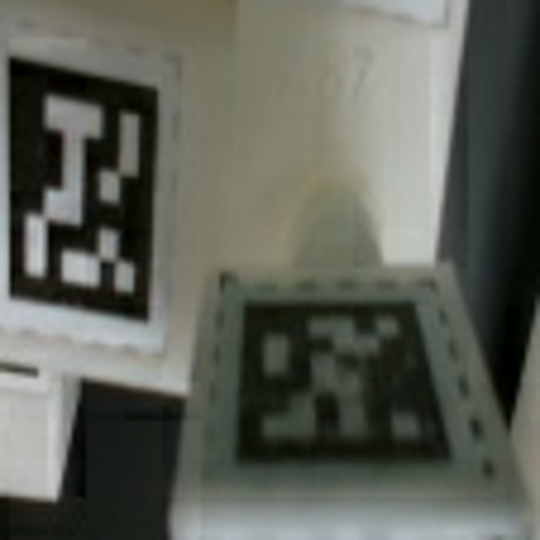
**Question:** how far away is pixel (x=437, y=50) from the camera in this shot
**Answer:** The camera is 3.8 inches from pixel (x=437, y=50).

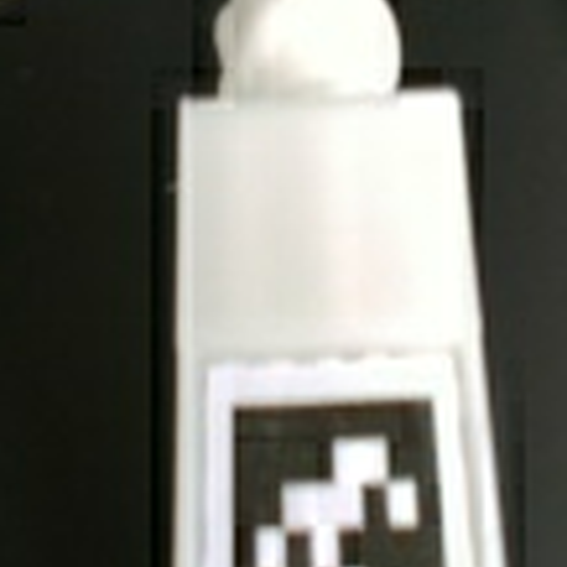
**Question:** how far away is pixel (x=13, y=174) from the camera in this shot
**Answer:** The camera is 7.3 inches from pixel (x=13, y=174).

